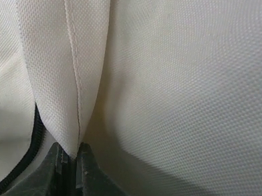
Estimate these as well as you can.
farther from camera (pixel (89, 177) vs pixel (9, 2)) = pixel (9, 2)
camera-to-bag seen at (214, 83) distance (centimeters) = 9.9
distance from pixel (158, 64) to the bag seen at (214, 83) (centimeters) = 2.3
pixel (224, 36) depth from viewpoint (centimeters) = 9.7
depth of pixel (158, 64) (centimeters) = 11.3
